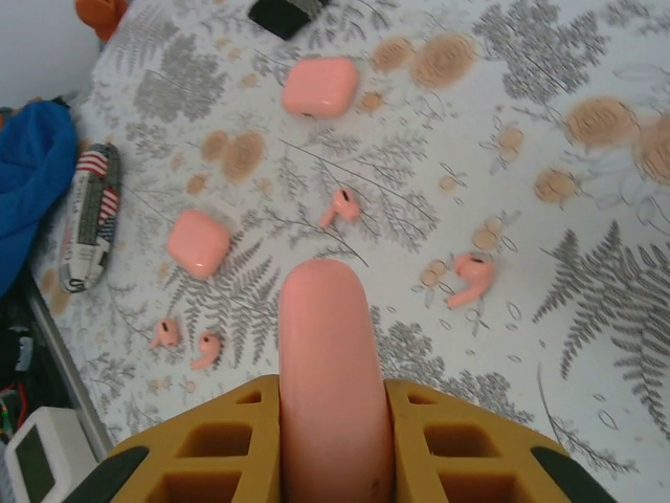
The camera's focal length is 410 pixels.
Q1. What distance separates the floral desk at pixel (544, 63) from the camera? Use a full sentence.
A1. By my estimate, the floral desk at pixel (544, 63) is 23.5 cm from the camera.

Q2. What distance separates the pink charging case at pixel (322, 314) from the camera? Use a full sentence.
A2. By my estimate, the pink charging case at pixel (322, 314) is 8.7 cm from the camera.

Q3. What distance separates the spot at (116, 359) from the camera? Use a full sentence.
A3. By my estimate, the spot at (116, 359) is 36.1 cm from the camera.

Q4. What distance separates the spot at (476, 410) from the camera? Use a full sentence.
A4. By my estimate, the spot at (476, 410) is 7.6 cm from the camera.

Q5. What distance separates the spot at (357, 408) from the camera? Use a full sentence.
A5. By my estimate, the spot at (357, 408) is 7.6 cm from the camera.

Q6. What distance separates the spot at (305, 359) from the camera? Use a full sentence.
A6. By my estimate, the spot at (305, 359) is 8.2 cm from the camera.

Q7. How much distance separates the camera from the spot at (285, 89)? Use a full sentence.
A7. The distance between the lens and the spot at (285, 89) is 31.6 cm.

Q8. Please tell me the depth of the spot at (342, 144) as seen from the camera. Use a full sentence.
A8. The camera sees the spot at (342, 144) at a depth of 29.6 cm.

